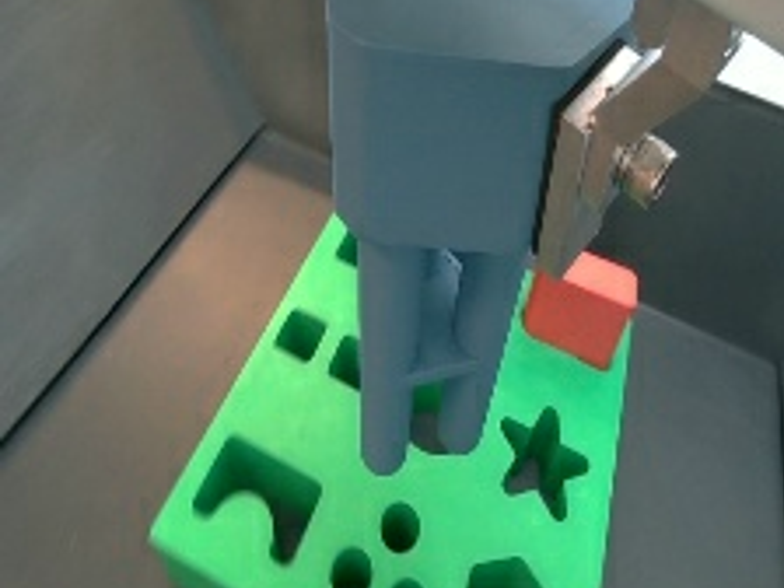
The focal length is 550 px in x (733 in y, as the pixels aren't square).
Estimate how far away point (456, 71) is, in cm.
11.0
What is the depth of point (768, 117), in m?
0.392
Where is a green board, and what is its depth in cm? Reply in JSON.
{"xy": [320, 530], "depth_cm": 29.4}
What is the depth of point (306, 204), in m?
0.491
